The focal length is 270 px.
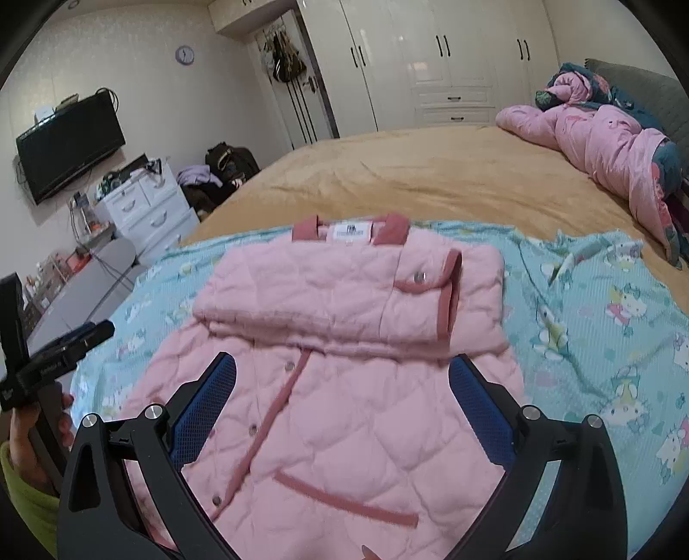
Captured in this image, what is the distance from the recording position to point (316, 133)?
108.78 inches

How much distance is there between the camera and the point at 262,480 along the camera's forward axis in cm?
20.0

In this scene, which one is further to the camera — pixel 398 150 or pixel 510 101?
pixel 510 101

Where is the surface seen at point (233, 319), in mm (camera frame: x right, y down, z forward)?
(-164, 55, 370)

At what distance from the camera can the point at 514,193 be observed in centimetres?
56.6

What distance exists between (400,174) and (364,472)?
2.672ft

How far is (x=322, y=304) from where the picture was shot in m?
0.335

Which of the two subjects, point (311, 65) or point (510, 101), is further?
point (311, 65)

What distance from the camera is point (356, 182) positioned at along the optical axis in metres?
0.806

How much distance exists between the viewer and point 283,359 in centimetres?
33.4

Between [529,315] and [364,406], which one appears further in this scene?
[529,315]

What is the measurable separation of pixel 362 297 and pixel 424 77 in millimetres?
2467

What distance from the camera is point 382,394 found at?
261mm

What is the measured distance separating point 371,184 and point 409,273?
520 millimetres

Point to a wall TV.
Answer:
(69,147)

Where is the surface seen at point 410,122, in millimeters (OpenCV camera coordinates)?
(640, -1526, 2124)

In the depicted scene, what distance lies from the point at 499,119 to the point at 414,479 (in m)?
1.708

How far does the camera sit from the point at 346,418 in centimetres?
24.8
